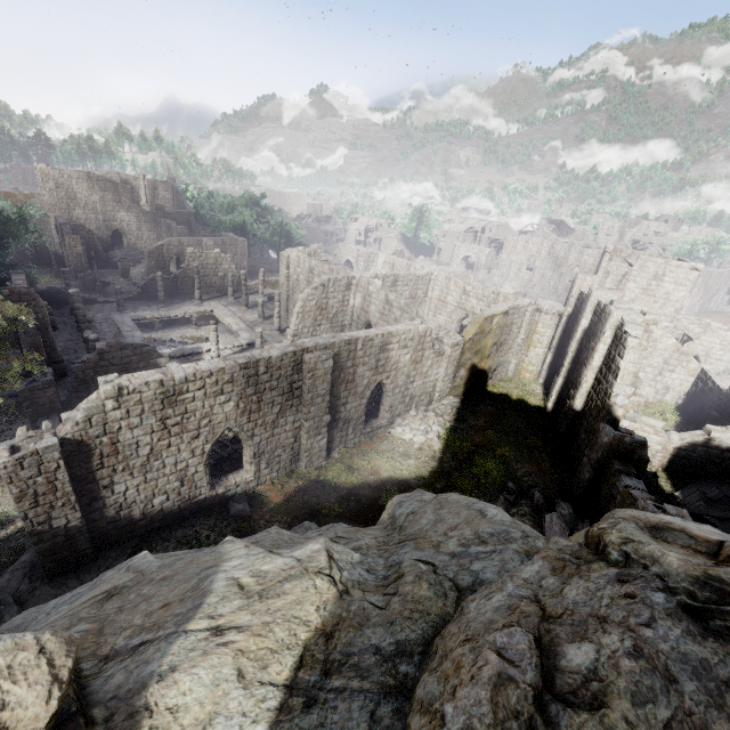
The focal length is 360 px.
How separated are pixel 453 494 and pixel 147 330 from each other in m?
32.8

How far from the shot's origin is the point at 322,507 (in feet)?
52.8

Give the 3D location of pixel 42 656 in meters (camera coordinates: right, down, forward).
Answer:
(-2.32, 2.10, 2.62)

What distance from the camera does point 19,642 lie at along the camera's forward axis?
2648 mm

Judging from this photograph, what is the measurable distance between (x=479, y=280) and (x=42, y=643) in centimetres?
7906

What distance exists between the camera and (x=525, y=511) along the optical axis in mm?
15906

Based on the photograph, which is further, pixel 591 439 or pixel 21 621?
pixel 591 439

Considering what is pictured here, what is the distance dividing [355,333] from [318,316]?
10570mm

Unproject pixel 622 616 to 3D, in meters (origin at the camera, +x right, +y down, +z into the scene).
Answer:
(1.77, 1.73, 2.51)

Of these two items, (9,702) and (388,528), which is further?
(388,528)

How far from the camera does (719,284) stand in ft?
175

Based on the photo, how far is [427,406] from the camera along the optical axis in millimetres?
23812

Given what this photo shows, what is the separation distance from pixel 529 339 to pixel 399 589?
2830 centimetres

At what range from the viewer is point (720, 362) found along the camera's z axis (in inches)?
1163

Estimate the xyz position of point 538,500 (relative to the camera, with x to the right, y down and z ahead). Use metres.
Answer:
(7.70, 5.98, 16.16)

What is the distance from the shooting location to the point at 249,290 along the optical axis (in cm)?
4416

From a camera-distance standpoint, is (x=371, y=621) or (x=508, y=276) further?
(x=508, y=276)

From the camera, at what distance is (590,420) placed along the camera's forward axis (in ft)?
60.5

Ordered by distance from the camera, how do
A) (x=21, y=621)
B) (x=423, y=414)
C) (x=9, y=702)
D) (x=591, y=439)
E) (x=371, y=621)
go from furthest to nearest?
1. (x=423, y=414)
2. (x=591, y=439)
3. (x=21, y=621)
4. (x=371, y=621)
5. (x=9, y=702)

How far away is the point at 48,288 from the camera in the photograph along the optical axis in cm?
3206

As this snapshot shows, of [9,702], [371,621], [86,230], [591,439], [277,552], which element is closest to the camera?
[9,702]

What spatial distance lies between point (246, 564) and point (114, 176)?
261 feet

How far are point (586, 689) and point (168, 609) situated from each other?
400cm
